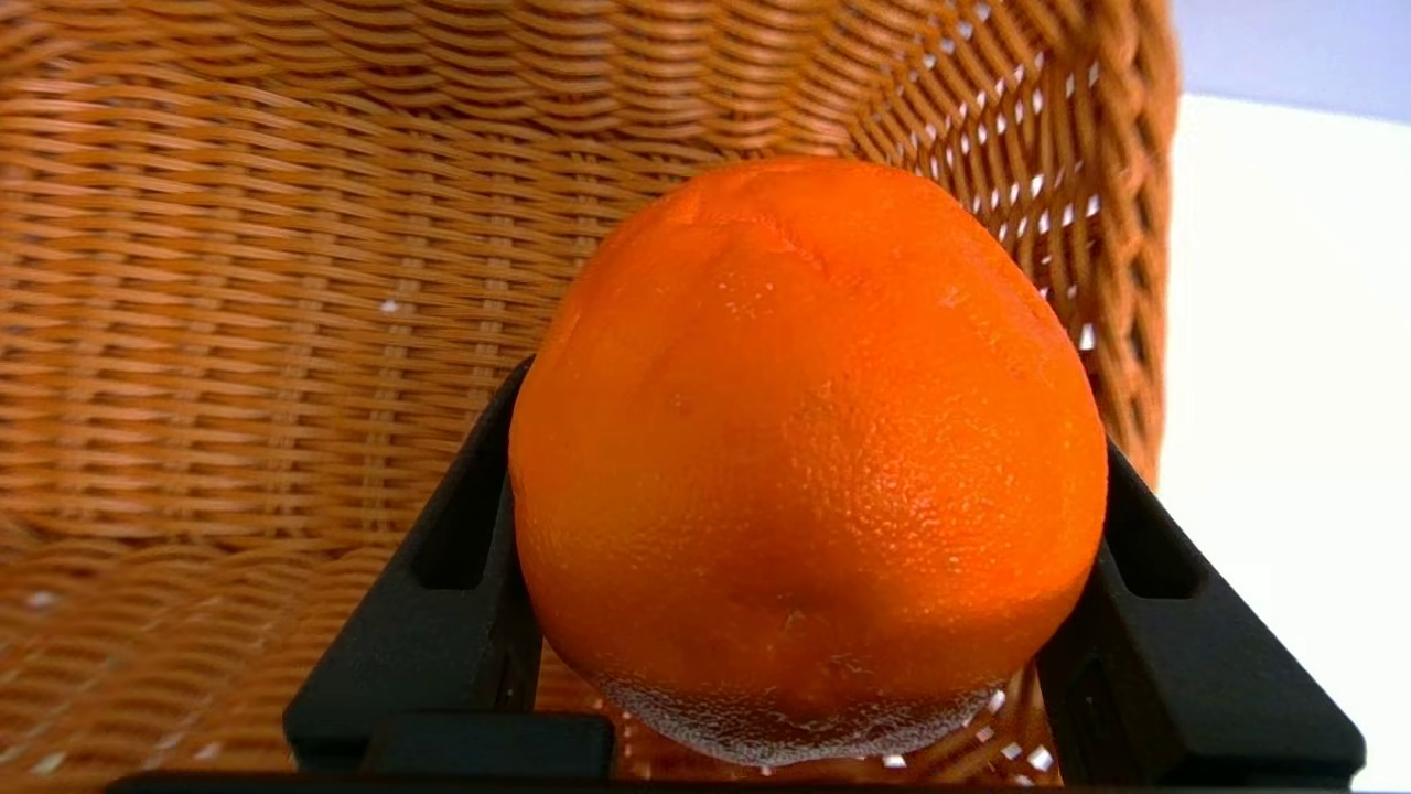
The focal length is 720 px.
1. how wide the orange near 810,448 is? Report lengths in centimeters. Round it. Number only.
6
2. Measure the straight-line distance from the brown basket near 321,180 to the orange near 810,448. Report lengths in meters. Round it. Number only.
0.18
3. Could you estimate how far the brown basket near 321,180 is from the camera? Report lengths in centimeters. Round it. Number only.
19
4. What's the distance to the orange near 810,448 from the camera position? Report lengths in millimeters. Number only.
65
